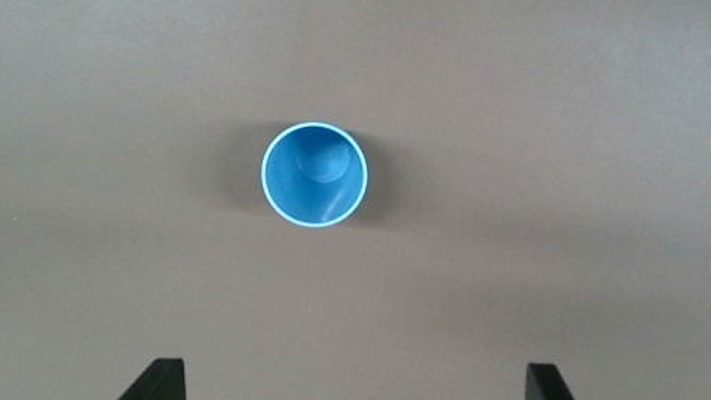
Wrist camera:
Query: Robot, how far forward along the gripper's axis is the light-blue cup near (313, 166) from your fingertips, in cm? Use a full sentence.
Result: For the fingertips to be even with the light-blue cup near (313, 166), the arm must advance 37.6 cm.
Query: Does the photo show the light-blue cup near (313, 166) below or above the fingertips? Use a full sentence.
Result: In the photo, the light-blue cup near (313, 166) is above the fingertips.
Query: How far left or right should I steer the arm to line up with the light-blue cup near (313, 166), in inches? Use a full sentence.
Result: With respect to the gripper tips, the lateral displacement of the light-blue cup near (313, 166) is 2.5 in left.
